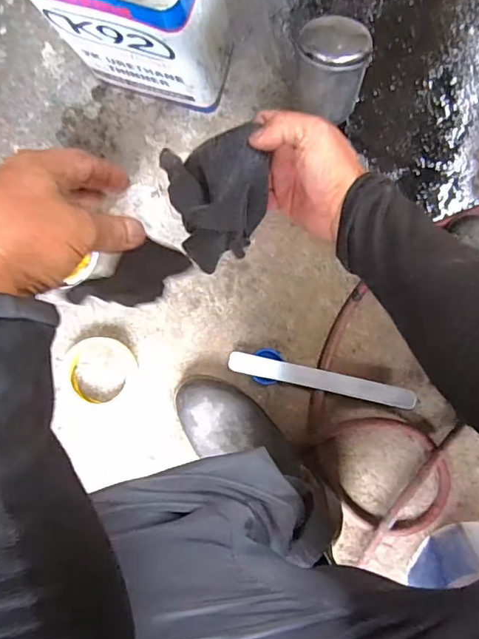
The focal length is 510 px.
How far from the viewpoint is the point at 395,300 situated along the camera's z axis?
34.8 centimetres

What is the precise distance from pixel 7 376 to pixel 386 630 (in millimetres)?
289

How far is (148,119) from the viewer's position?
0.654m

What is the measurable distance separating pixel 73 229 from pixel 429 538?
2.014 ft

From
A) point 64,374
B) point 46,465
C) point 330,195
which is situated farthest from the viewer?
point 64,374

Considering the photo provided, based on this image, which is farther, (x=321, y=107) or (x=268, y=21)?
(x=268, y=21)

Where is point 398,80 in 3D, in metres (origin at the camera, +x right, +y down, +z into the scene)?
(0.196, -0.293, 0.609)

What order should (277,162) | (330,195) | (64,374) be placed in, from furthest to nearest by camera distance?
(64,374) → (277,162) → (330,195)

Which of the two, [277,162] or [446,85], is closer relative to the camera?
[277,162]

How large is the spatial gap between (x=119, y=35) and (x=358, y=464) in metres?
0.566

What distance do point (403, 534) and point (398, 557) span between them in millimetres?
39

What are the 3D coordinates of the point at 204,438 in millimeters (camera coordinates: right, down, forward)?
(-43, 149, 639)

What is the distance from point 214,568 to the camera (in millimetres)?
307

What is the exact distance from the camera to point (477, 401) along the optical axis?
11.49 inches

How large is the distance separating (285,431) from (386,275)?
0.359 m

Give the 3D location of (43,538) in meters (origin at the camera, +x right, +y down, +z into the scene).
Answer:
(-0.080, 0.089, 0.210)

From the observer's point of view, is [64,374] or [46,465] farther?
[64,374]

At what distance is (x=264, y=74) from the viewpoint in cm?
63.4

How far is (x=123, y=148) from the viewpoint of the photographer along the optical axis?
2.168 feet

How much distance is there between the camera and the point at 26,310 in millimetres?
224

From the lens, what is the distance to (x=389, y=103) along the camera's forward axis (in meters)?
0.615

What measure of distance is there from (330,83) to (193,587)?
481 millimetres

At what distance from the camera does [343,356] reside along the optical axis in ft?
2.129
